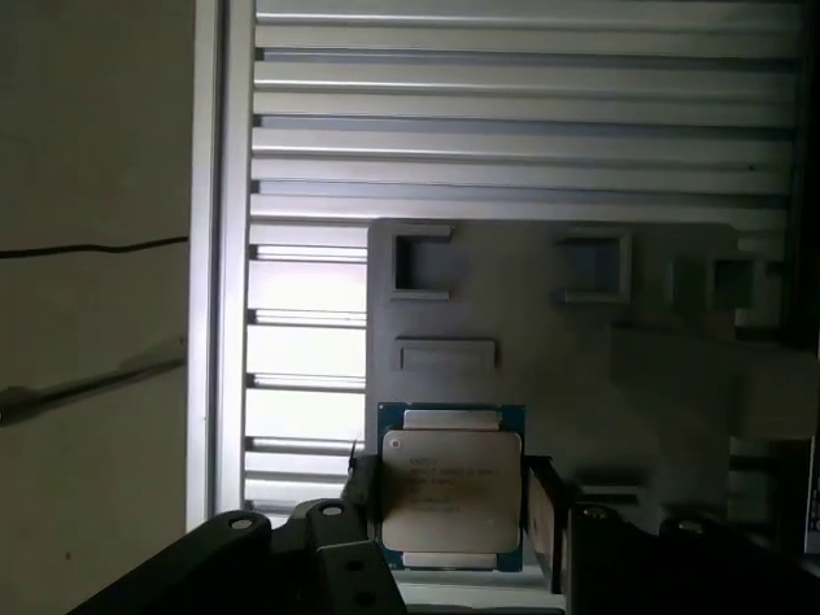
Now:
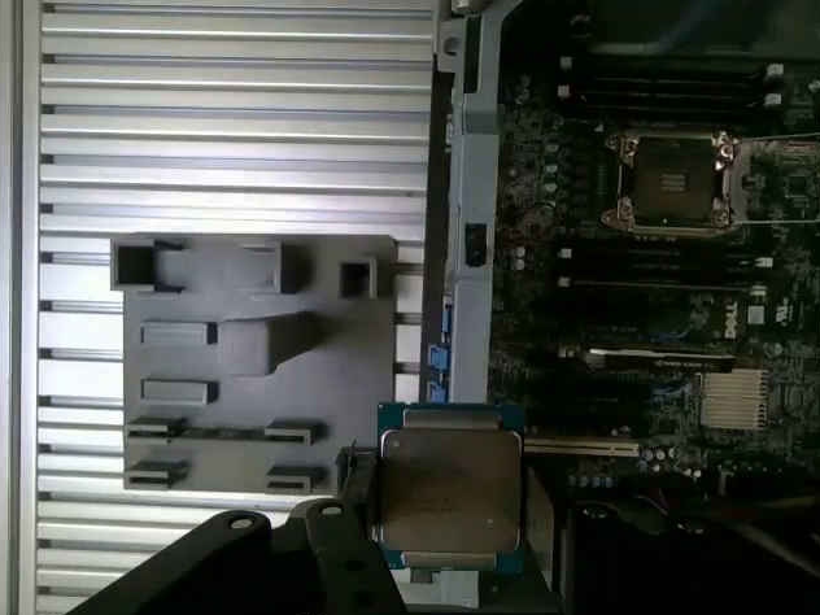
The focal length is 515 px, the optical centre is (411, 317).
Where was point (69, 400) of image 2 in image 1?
[283, 442]
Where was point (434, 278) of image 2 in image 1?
[807, 280]
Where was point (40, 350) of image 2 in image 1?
[246, 376]
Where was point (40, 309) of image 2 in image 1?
[247, 321]
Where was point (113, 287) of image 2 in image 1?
[390, 292]
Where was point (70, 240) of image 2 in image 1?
[291, 230]
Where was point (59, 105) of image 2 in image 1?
[277, 48]
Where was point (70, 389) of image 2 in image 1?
[286, 428]
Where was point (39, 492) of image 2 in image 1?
hidden
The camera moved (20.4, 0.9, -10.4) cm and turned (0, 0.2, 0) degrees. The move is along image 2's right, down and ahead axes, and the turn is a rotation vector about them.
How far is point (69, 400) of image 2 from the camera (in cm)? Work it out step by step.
Match in image 1: (283, 442)
Lens distortion: small
Corrected for the turn = (283, 442) rotated by (0, -0.2, 0) degrees = (281, 442)
Disparity in x = 281 - 69 = 212 px
Pixels from centre = 281 - 411 = -130 px
Depth = (focal length · move right - pixels from centre · move ahead) / disparity = (515 · 20.4 - (-130) · (-10.4)) / 212 = (10506 - 1352) / 212 = 9154 / 212 = 43.2 cm
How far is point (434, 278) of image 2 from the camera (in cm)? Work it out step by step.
Match in image 1: (807, 280)
Lens distortion: small
Corrected for the turn = (807, 280) rotated by (0, -0.2, 0) degrees = (804, 280)
Disparity in x = 804 - 434 = 370 px
Pixels from centre = 804 - 411 = 393 px
Depth = (focal length · move right - pixels from centre · move ahead) / disparity = (515 · 20.4 - 393 · (-10.4)) / 370 = (10506 - (-4087.2)) / 370 = 14593.2 / 370 = 39.4 cm
